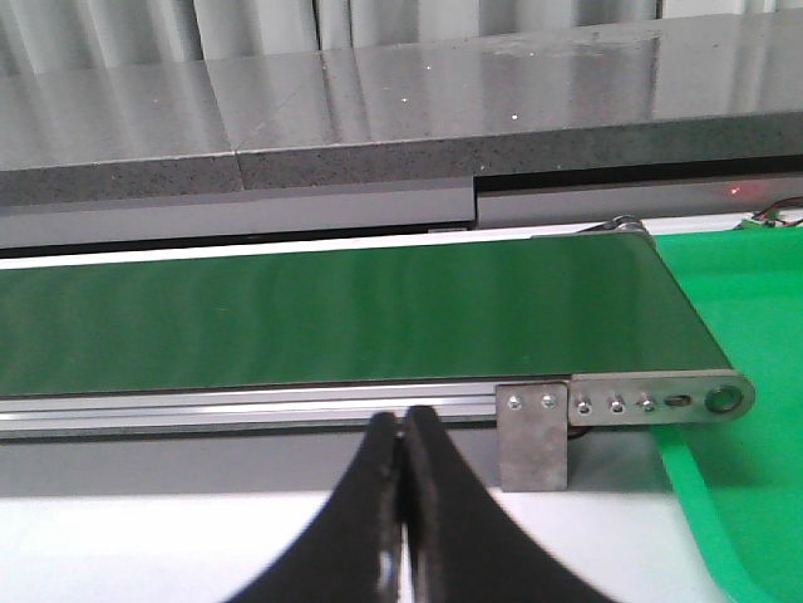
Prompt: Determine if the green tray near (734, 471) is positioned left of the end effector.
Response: no

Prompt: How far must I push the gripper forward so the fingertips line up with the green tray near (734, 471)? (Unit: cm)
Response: 16.7 centimetres

